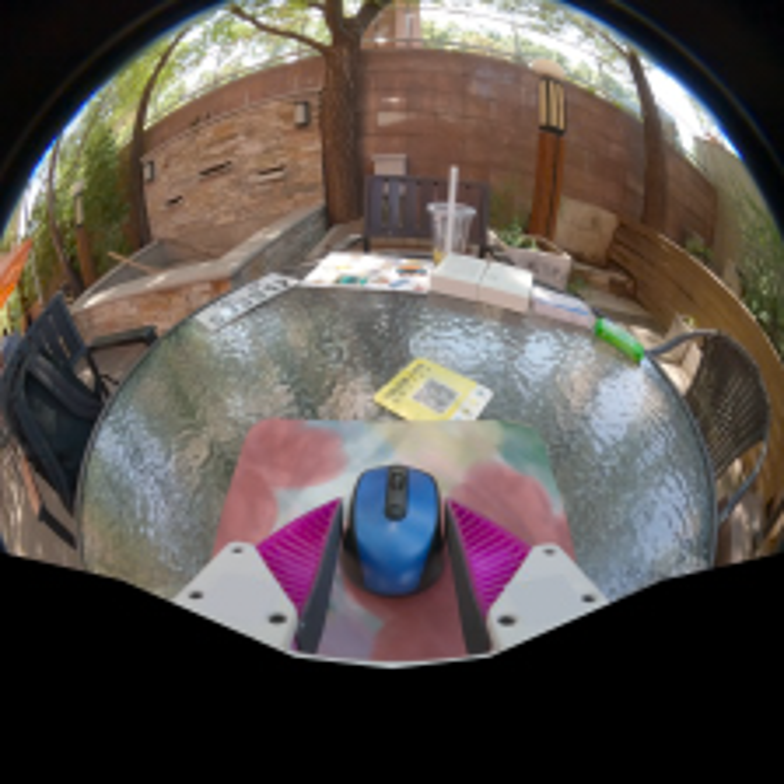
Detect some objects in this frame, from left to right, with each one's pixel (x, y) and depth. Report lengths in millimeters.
1. floral mouse pad: [285, 470], 224 mm
2. blue computer mouse: [393, 544], 147 mm
3. black patio chair: [393, 204], 1008 mm
4. yellow QR code card: [425, 390], 293 mm
5. clear plastic cup: [439, 211], 464 mm
6. white box: [456, 274], 436 mm
7. white box: [509, 288], 414 mm
8. white box: [544, 302], 405 mm
9. green marker: [607, 330], 361 mm

